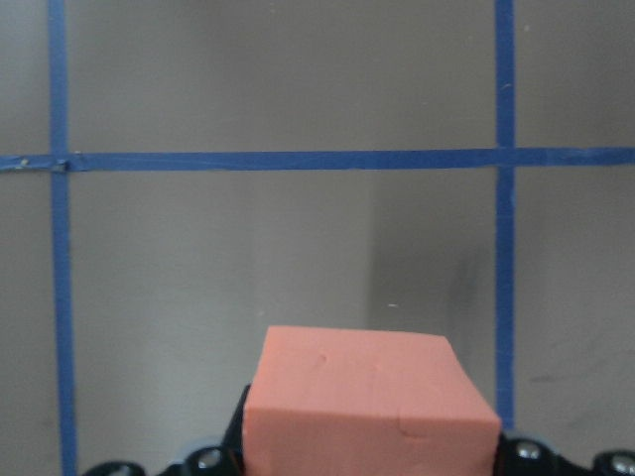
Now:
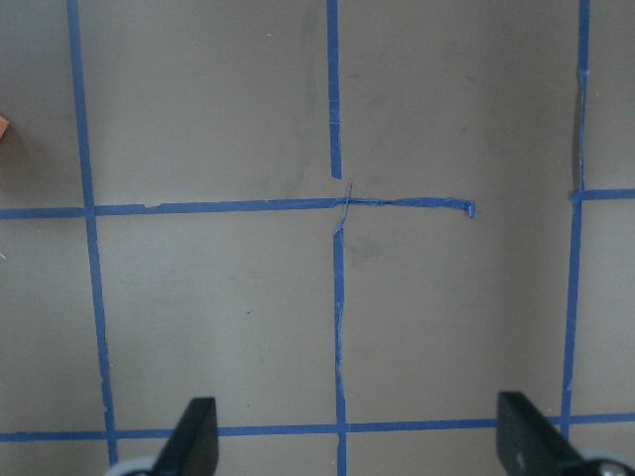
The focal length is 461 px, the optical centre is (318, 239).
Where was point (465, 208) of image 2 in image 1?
out of view
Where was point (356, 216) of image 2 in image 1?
out of view
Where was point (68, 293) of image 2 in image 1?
out of view
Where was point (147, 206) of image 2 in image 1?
out of view
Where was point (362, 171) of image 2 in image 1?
out of view
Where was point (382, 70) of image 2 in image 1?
[587, 368]
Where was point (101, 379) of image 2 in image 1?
out of view
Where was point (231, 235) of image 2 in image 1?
out of view
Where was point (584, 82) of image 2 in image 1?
out of view
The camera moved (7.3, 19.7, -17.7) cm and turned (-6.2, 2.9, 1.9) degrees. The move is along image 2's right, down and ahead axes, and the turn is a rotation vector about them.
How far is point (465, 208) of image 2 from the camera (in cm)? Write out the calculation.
Match in image 1: out of view, so can't triangulate
Depth ≈ 45.6 cm
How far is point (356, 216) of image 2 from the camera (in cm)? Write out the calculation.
Match in image 1: out of view, so can't triangulate
Depth ≈ 45.7 cm
